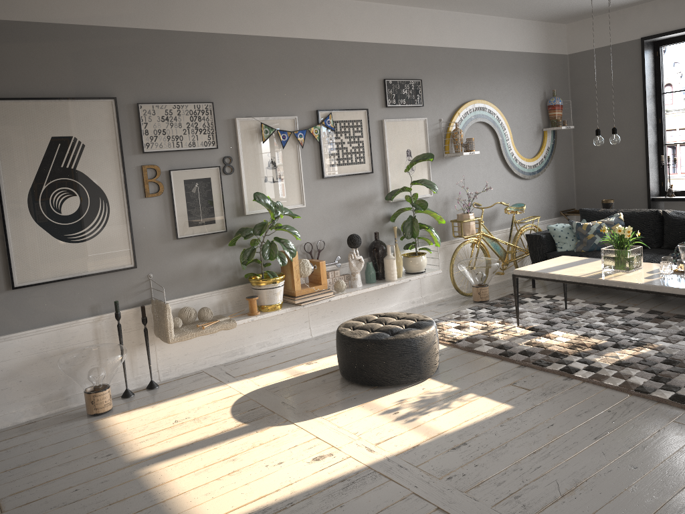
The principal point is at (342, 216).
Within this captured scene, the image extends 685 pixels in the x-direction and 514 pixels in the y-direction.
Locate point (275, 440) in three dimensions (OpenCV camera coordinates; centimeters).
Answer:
(-38, 126, 333)

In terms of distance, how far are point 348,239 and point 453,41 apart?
254cm

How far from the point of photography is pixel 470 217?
6.10 m

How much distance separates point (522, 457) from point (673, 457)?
27.0 inches

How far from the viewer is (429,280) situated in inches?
242

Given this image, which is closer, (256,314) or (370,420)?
(370,420)

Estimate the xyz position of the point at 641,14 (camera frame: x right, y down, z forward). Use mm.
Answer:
(3389, -2292, 6715)

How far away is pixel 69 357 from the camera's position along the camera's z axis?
383cm

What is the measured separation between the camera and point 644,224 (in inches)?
231

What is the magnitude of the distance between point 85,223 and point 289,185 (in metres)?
1.68

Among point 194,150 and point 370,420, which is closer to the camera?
point 370,420

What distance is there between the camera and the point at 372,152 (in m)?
5.65

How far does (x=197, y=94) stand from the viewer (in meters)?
4.61

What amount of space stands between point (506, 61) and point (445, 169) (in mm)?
1610

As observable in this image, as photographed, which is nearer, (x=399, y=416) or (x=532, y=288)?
(x=399, y=416)

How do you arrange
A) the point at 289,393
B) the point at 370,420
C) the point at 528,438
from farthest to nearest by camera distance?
1. the point at 289,393
2. the point at 370,420
3. the point at 528,438

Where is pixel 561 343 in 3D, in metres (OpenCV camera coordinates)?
(1.65, 0.96, 4.45)

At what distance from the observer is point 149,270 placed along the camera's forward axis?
441 cm

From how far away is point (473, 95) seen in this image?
6475mm

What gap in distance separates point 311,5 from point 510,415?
12.2ft

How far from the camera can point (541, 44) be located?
7175 millimetres

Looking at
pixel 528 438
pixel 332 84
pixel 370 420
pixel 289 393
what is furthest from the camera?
pixel 332 84

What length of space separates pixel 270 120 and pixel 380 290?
1.97 metres
